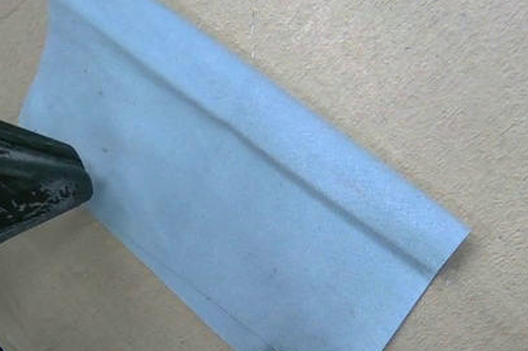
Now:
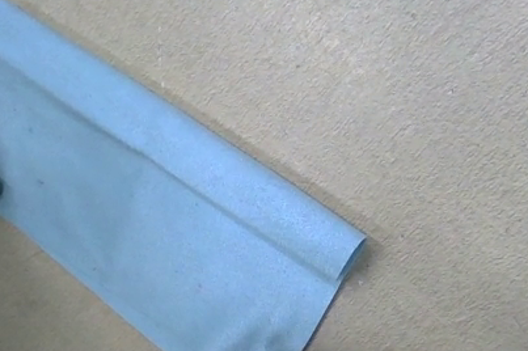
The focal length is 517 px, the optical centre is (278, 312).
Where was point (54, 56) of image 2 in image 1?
[135, 14]
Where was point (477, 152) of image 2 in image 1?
out of view
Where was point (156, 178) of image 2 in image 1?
[235, 153]
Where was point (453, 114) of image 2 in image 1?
out of view
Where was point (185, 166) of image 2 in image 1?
[271, 143]
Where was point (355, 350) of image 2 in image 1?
out of view
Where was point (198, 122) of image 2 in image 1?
[289, 98]
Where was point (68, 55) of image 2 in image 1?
[151, 14]
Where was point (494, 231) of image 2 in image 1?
out of view
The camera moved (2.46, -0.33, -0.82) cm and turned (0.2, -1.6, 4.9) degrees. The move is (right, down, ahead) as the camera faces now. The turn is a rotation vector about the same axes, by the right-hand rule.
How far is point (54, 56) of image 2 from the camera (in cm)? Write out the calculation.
Same point in image 1: (135, 14)
Lens distortion: small
Without the rotation = (135, 14) rotated by (-0.2, 1.6, -4.9) degrees = (126, 31)
Disparity in x = 126 − 54 = 72 px
Pixels from centre = 126 − 278 = -152 px
Depth = (focal length × move right − pixels from centre × move ahead) ÷ disparity = (517 × 2.46 − (-152) × (-0.82)) ÷ 72 = (1271.82 − 124.64) ÷ 72 = 1147.18 ÷ 72 = 15.9 cm
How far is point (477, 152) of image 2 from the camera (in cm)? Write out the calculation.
Same point in image 1: out of view, so can't triangulate
Depth ≈ 12.3 cm
